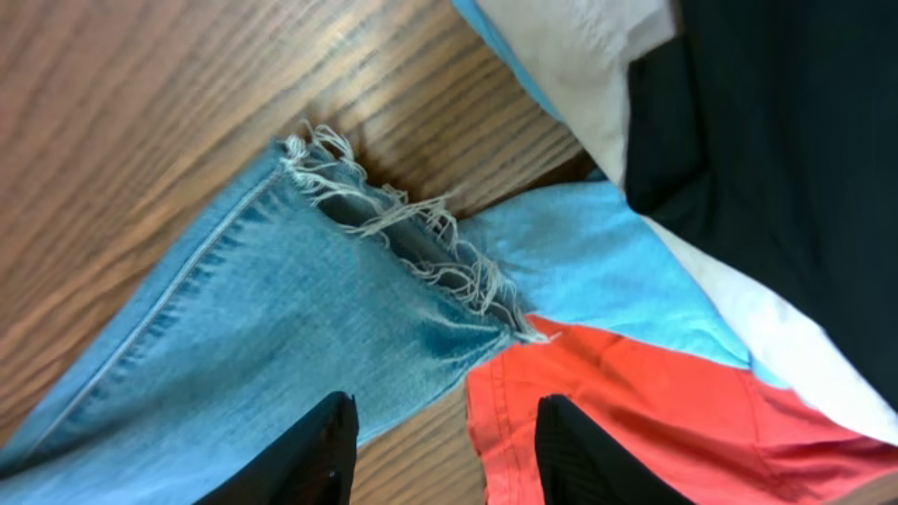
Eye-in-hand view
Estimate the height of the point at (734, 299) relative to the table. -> 2.5 cm.
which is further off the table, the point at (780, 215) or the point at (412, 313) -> The point at (780, 215).
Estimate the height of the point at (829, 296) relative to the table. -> 4.2 cm.
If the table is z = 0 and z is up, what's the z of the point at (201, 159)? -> 0.0 cm.
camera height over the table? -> 17.9 cm.
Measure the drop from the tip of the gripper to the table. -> 11.0 cm.
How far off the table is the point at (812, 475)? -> 1.7 cm.
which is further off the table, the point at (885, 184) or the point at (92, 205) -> The point at (885, 184).
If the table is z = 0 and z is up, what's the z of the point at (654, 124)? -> 2.6 cm.
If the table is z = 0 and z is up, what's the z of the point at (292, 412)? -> 1.9 cm.
